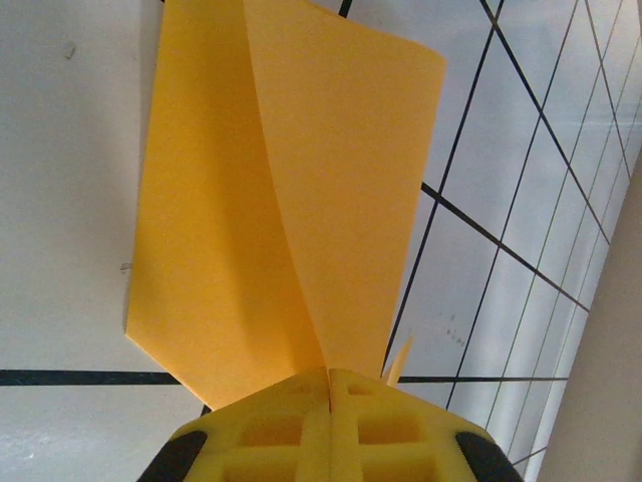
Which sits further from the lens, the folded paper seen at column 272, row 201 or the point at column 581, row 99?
point at column 581, row 99
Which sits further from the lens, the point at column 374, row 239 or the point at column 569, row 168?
point at column 569, row 168
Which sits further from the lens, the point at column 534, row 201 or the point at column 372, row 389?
point at column 534, row 201
